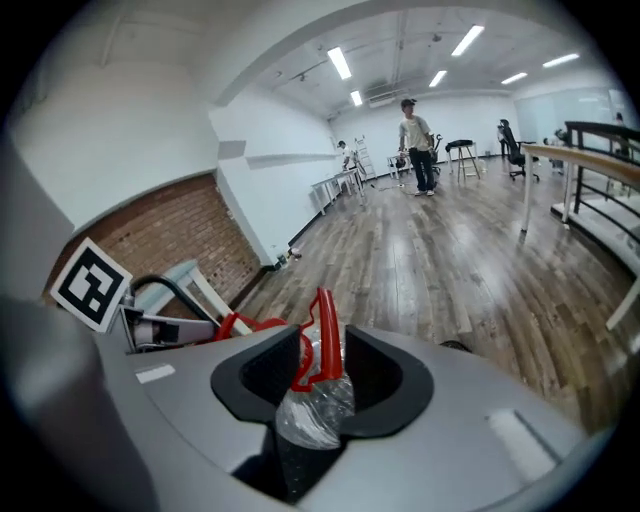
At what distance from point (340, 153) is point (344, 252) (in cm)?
540.3

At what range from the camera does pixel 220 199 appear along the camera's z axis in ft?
4.710

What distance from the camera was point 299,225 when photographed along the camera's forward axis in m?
2.692

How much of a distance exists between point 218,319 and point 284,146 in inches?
113.79

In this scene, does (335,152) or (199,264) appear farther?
(335,152)

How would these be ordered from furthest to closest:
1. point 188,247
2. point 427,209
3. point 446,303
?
1. point 427,209
2. point 188,247
3. point 446,303

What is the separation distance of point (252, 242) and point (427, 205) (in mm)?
2393

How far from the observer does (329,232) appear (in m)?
2.268

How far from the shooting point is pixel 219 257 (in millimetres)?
1372

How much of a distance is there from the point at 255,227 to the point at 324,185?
2.846 m

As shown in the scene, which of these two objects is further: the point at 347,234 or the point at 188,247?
the point at 347,234

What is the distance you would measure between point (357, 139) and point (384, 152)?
1.117 metres

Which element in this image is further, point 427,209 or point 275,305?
point 427,209

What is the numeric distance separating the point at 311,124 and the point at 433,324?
508.5cm

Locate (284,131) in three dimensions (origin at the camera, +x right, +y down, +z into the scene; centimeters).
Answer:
(-73.0, -239.3, 242.2)

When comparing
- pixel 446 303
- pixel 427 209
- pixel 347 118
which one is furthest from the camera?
pixel 347 118

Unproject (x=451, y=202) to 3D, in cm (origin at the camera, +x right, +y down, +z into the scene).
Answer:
(178.9, -69.9, 162.3)

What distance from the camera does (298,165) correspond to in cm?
290.1

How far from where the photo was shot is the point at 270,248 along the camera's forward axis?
1774 mm

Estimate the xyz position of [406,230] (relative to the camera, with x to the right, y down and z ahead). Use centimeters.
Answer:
(91.6, -24.5, 148.2)

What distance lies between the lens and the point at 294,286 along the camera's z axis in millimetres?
1408

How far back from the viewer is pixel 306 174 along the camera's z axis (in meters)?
3.138

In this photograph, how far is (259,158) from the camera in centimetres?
189.4
